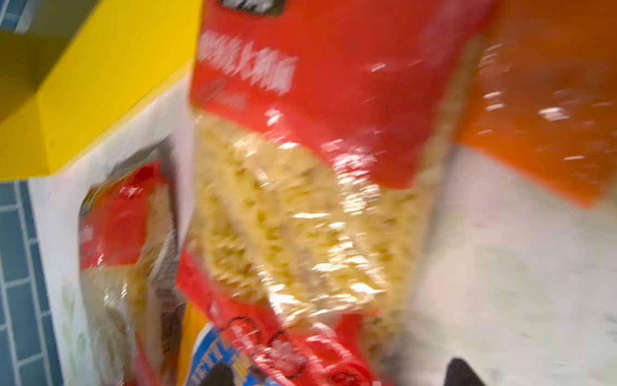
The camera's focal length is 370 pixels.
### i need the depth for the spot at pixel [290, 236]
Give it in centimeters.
Roughly 18.0 cm

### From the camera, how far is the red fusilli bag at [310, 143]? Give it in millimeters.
Roughly 151 mm

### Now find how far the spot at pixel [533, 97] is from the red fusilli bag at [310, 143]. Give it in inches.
Roughly 3.2 in

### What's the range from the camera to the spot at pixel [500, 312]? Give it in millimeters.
Roughly 171 mm

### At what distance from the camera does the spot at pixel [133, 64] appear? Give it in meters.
Roughly 0.358 m

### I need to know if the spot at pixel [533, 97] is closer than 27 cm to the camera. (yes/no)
Yes

